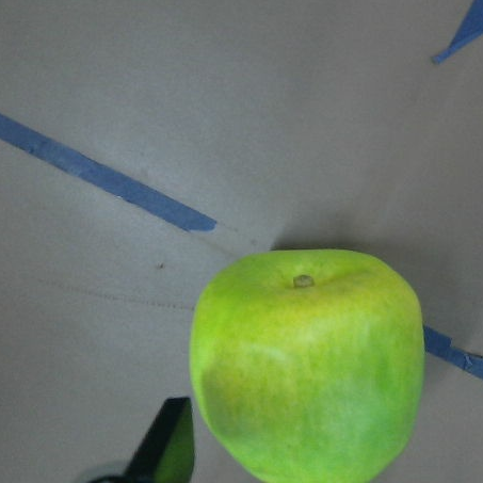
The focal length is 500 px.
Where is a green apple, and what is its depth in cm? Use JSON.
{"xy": [307, 354], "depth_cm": 14.0}
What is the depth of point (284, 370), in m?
0.14
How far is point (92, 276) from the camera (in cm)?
21.8
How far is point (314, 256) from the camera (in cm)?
17.4
